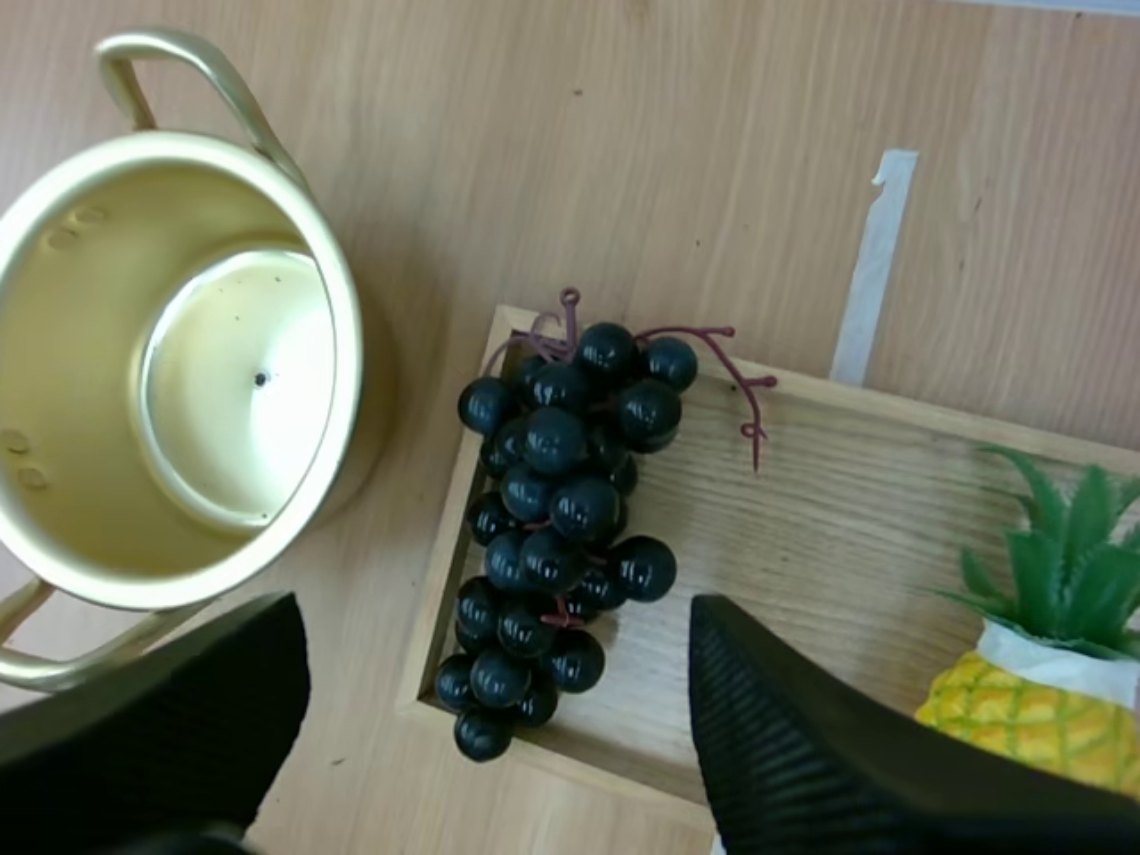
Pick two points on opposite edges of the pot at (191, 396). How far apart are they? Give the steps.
Physical size: about 18.8 cm
Edges: (195, 38), (195, 613)
Size in the image = 613 - 38 = 575 px
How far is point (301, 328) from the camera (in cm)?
30.4
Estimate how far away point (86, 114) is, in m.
0.335
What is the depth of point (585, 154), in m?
0.283
